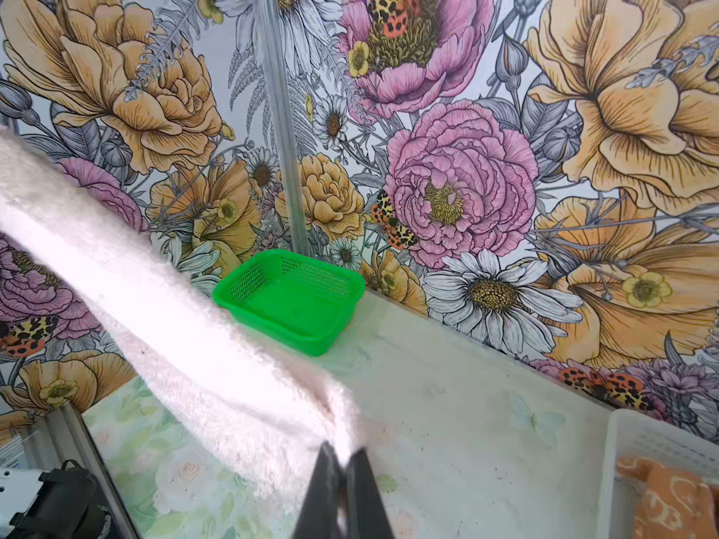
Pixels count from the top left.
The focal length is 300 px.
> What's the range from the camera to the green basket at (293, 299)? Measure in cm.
90 cm
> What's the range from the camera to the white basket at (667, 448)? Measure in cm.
49 cm
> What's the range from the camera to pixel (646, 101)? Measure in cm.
45 cm
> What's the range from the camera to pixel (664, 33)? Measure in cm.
42 cm
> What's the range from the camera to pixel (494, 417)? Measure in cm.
61 cm
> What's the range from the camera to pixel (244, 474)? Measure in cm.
15 cm
